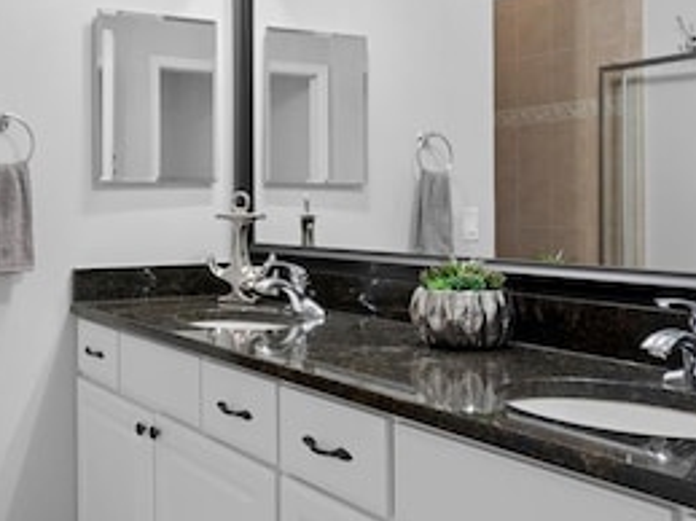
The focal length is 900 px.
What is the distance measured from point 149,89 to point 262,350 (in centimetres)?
122

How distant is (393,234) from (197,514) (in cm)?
90

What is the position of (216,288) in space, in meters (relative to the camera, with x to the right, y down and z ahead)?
(-0.43, 0.09, 2.89)

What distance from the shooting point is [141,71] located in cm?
270

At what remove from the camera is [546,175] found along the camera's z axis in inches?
81.7

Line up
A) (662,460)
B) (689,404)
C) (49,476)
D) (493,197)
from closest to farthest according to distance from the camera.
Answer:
1. (662,460)
2. (689,404)
3. (493,197)
4. (49,476)

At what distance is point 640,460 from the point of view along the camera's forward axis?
3.70 feet

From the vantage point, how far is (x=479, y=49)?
86.8 inches

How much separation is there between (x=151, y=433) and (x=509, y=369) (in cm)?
88

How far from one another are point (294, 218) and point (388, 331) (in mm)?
675

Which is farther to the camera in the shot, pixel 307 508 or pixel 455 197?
pixel 455 197

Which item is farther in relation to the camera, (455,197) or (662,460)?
(455,197)

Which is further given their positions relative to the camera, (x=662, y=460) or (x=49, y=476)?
(x=49, y=476)

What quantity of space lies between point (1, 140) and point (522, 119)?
1.42 m

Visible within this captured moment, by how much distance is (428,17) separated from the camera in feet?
7.60

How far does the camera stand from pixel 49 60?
254 cm

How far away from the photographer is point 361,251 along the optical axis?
2549 millimetres

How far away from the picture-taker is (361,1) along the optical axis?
2.49 meters

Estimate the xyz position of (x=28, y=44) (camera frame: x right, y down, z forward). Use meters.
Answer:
(-0.93, -0.63, 2.50)

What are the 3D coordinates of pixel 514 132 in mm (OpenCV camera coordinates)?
(362, -290, 2130)

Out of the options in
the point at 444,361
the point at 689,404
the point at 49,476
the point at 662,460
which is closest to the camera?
the point at 662,460

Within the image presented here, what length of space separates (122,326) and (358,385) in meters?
0.99

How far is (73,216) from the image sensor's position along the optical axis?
2.61 meters
